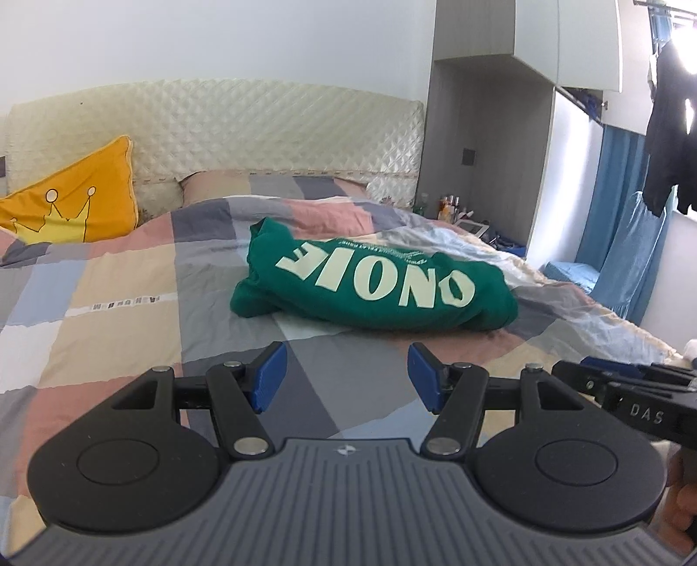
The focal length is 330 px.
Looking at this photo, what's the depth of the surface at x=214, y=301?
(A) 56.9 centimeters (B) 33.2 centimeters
A
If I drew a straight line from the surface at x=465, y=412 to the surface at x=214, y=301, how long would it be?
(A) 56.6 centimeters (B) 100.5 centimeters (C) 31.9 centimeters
A
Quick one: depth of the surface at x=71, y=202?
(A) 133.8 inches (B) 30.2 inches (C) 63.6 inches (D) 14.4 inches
B
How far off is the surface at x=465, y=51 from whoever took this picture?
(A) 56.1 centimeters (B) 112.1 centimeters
B
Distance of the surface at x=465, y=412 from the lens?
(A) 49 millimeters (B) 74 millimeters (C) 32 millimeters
B
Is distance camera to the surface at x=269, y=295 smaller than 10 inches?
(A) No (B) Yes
A
